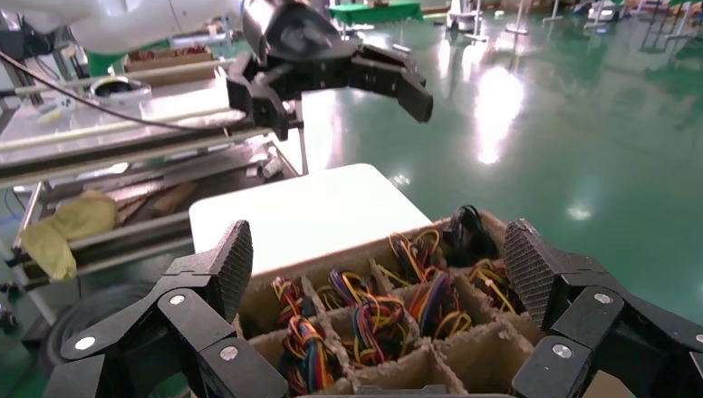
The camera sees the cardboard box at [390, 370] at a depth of 15.6 inches.
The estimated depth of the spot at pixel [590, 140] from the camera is 111.7 inches.
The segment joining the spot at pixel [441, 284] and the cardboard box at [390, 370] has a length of 4.4 inches.
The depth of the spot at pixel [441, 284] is 17.5 inches.
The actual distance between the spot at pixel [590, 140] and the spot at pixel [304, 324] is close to 120.4 inches.
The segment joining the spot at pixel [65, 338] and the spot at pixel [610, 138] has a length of 130.4 inches.
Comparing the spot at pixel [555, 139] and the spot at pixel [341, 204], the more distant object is the spot at pixel [555, 139].
